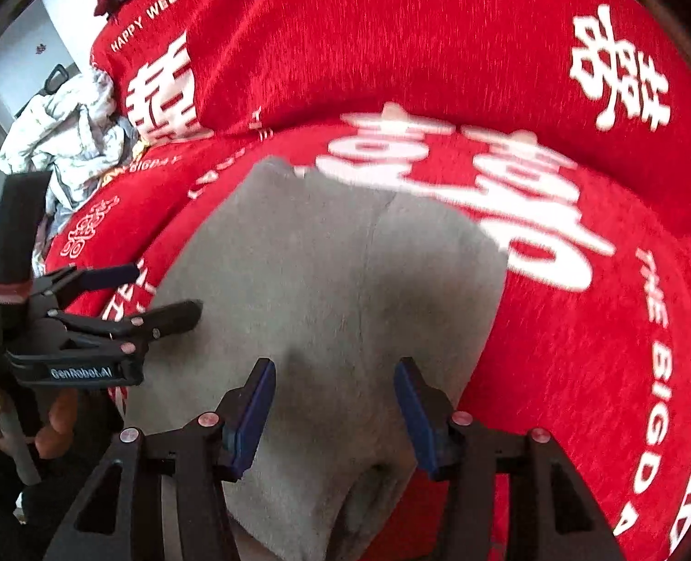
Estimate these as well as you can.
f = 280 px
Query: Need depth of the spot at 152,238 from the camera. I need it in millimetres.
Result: 355 mm
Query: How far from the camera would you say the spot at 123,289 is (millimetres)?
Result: 290 mm
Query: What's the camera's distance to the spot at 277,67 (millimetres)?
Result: 350 mm
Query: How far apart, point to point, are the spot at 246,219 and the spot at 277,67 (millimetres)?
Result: 326 mm
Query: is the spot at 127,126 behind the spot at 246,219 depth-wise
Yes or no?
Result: Yes
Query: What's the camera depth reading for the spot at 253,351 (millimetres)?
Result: 148 mm
